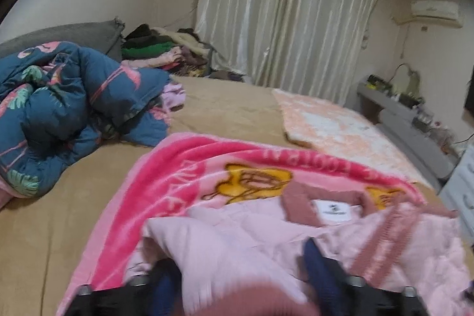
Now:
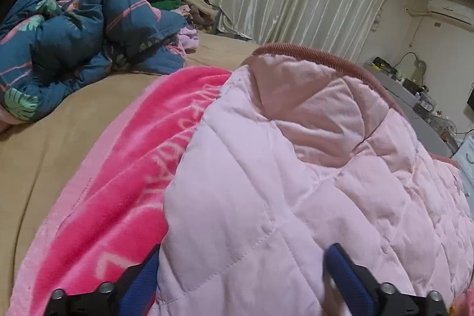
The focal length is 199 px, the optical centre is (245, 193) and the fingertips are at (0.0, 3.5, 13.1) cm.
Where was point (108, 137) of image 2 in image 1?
[101, 230]
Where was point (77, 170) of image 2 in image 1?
[80, 261]
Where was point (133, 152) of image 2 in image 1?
[122, 248]
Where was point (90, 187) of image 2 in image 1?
[92, 278]
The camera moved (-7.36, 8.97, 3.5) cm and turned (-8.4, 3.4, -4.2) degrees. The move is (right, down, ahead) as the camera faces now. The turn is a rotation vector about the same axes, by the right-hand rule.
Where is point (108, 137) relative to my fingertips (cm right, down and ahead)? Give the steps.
In image 1: (101, 230)
Lens distortion: too large to triangulate
Estimated depth ≈ 24.2 cm
Right of the camera ≈ -20.9 cm
Down from the camera ≈ -8.5 cm
From the fingertips = (right, down, depth) - fingertips = (-20.9, -8.5, 24.2) - (0.0, 3.5, 13.1) = (-20.9, -12.0, 11.1) cm
Between the fingers? no
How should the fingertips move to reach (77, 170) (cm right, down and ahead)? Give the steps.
In image 1: (80, 261)
Lens distortion: too large to triangulate
Estimated depth ≈ 19.7 cm
Right of the camera ≈ -22.8 cm
Down from the camera ≈ -3.1 cm
From the fingertips = (right, down, depth) - fingertips = (-22.8, -3.1, 19.7) - (0.0, 3.5, 13.1) = (-22.8, -6.6, 6.6) cm
Between the fingers? no
